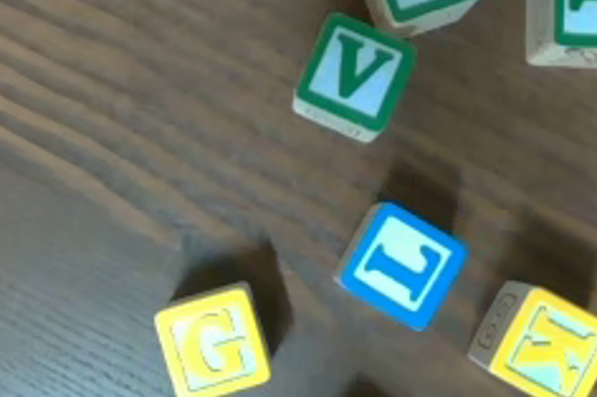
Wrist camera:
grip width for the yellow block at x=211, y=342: 3.1 cm
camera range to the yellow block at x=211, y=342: 25.5 cm
